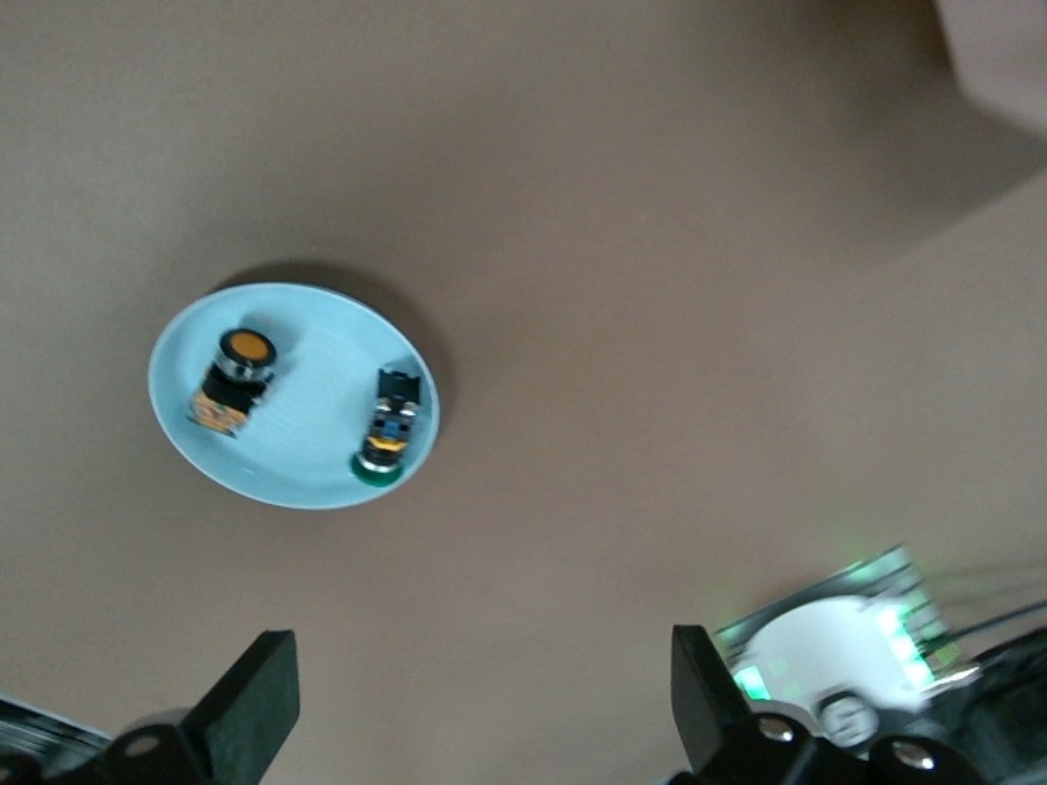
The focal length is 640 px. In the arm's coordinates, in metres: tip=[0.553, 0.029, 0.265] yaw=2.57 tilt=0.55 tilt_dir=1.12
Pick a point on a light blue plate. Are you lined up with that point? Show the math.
Light blue plate: at (292, 450)
Going straight down, the gripper lands at: (475, 234)
Gap right in the image ≈ -0.146 m
Gap up in the image ≈ -0.158 m
Image right, in the arm's axes = (cos(yaw), sin(yaw)) = (cos(2.57), sin(2.57)) = (-0.841, 0.541)
Image up, in the arm's axes = (-sin(yaw), cos(yaw)) = (-0.541, -0.841)
Move = gap right · image right + gap up · image up = -0.146 · (-0.841, 0.541) + (-0.158) · (-0.541, -0.841) = (0.208, 0.054) m
Goal = tip + move = (0.553, 0.029) + (0.208, 0.054) = (0.761, 0.083) m
Length of the move = √(0.208² + 0.054²) = 0.215 m
Lined up (within 0.02 m)? 0.215 ≥ 0.02, so no
